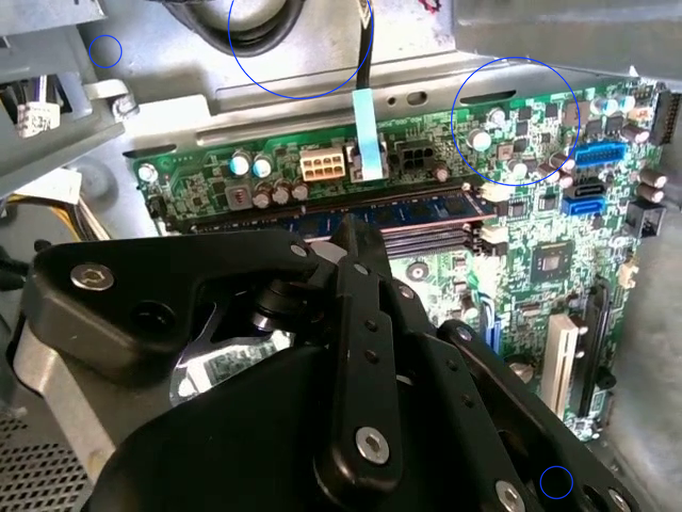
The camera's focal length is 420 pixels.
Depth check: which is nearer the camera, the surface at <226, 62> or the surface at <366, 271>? The surface at <366, 271>.
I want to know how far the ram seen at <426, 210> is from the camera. 0.176 m.
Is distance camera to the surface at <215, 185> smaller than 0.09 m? No.
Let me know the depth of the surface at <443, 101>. 0.191 m.
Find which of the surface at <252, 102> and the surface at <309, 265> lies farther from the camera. The surface at <252, 102>.
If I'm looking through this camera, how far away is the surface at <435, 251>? 0.208 m.
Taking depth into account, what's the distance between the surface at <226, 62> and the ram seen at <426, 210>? 0.109 m.
